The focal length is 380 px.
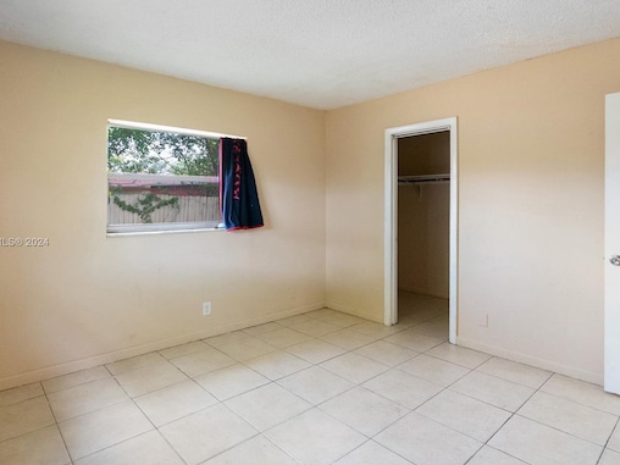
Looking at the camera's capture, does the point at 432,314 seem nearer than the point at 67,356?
No

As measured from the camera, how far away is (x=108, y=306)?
295cm

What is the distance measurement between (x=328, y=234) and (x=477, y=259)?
178 centimetres

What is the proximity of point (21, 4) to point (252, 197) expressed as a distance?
226cm

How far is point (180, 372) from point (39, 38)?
100 inches

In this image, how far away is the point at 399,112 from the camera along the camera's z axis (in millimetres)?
3910

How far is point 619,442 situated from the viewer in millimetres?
2113

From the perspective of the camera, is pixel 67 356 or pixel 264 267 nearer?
pixel 67 356

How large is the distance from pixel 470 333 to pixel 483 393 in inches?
35.8

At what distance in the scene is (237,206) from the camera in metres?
3.73

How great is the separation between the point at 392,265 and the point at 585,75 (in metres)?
2.19

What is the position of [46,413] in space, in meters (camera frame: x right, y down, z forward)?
(-1.63, 1.12, 2.20)

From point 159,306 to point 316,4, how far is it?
2.62 m

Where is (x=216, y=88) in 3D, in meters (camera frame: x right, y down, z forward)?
(-0.90, -1.37, 3.60)

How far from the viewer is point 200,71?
3160 millimetres

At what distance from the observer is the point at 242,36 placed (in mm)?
2519

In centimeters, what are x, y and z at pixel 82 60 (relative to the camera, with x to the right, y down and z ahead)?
(-173, -130, 279)

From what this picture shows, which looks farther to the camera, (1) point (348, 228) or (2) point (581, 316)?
(1) point (348, 228)

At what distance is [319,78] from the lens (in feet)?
11.3

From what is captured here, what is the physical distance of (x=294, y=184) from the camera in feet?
14.3

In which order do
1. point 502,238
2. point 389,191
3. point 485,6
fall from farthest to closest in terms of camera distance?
point 389,191 → point 502,238 → point 485,6

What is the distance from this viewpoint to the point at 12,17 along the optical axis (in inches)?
85.6

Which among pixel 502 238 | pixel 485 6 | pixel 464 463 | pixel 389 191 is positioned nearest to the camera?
pixel 464 463
